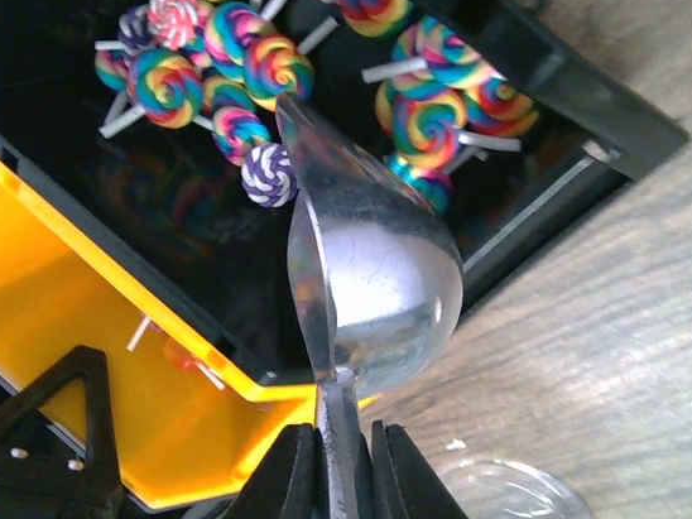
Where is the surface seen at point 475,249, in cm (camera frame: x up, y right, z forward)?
(0.3, 3.9, 14.9)

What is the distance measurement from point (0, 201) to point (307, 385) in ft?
0.487

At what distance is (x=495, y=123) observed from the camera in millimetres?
156

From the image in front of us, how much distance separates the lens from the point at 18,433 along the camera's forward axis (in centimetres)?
19.9

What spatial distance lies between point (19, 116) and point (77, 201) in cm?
3.7

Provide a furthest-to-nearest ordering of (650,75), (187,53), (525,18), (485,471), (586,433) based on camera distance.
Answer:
(485,471) > (586,433) > (187,53) > (650,75) > (525,18)

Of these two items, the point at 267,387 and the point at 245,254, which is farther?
the point at 245,254

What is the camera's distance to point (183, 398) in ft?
0.814

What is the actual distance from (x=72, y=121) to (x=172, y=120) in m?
0.033

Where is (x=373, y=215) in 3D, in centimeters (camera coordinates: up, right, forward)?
(0.9, 0.6, 10.6)

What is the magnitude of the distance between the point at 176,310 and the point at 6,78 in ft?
0.311

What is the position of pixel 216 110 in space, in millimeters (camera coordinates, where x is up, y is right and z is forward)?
(56, -49, 185)

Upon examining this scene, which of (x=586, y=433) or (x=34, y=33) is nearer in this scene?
(x=34, y=33)

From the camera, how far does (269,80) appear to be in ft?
0.554

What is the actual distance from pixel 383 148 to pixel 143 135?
0.088 m

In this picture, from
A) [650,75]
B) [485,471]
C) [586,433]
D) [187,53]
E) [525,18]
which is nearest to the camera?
[525,18]

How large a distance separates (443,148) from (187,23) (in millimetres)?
98

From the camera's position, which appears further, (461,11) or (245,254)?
(245,254)

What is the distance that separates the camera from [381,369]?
10.6 cm

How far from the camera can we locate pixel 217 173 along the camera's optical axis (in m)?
0.188

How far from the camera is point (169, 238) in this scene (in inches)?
6.25

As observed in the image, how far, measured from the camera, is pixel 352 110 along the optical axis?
7.19 inches

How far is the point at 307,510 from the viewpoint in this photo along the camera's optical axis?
7.1 cm
